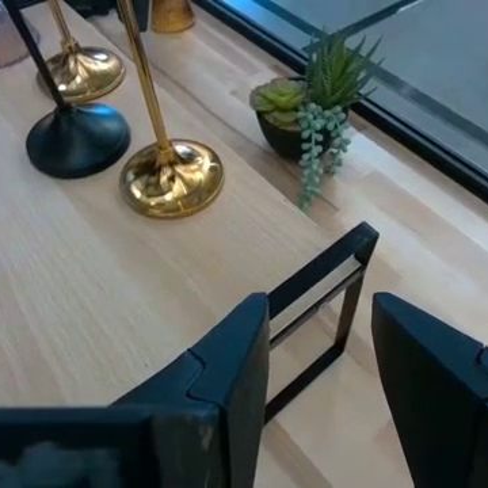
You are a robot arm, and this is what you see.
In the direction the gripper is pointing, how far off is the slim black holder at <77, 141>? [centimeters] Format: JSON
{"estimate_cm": 19.7}

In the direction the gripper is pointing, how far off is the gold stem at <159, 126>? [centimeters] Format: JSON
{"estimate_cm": 17.1}

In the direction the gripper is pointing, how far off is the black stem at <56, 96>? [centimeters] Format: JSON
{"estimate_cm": 20.7}

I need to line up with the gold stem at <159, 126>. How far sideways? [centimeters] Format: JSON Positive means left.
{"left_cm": 8.7}

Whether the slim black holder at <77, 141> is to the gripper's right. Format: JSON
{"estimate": false}

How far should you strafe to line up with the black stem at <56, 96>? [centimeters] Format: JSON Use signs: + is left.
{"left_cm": 16.4}

